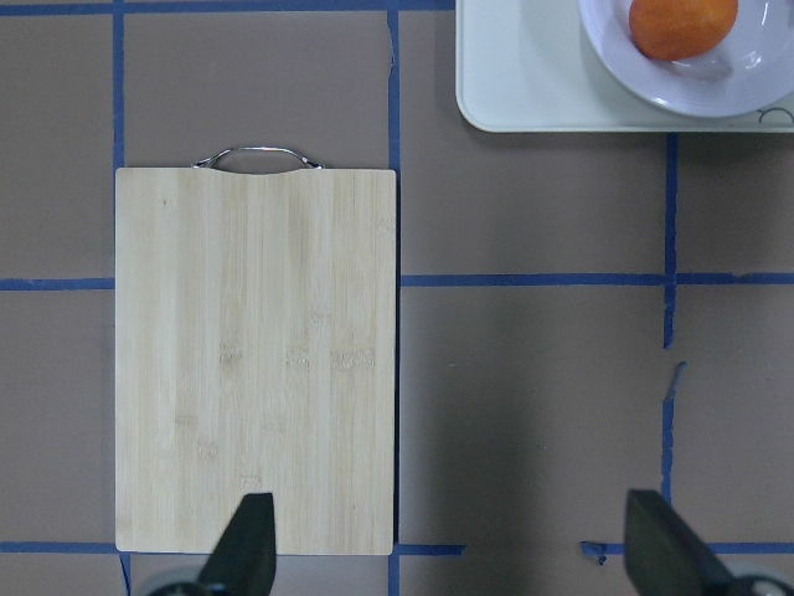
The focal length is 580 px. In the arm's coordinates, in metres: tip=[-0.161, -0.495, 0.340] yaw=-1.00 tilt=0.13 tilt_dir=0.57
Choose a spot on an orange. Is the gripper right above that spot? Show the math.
Orange: pixel (671, 30)
Going straight down, the gripper lands at: (418, 373)
Gap right in the picture: about 0.204 m
Gap up in the picture: about 0.270 m
Picture right, in the arm's axes = (cos(yaw), sin(yaw)) = (cos(-1.00), sin(-1.00)) = (0.540, -0.841)
Picture up, in the arm's axes = (-sin(yaw), cos(yaw)) = (0.841, 0.540)
Move = gap right * picture right + gap up * picture up = 0.204 * (0.540, -0.841) + 0.270 * (0.841, 0.540) = (0.337, -0.026) m
Goal = tip + move = (-0.161, -0.495) + (0.337, -0.026) = (0.176, -0.521) m
Length of the move = sqrt(0.337^2 + (-0.026)^2) = 0.338 m
Lined up (within 0.02 m)? 0.338 >= 0.02, so no
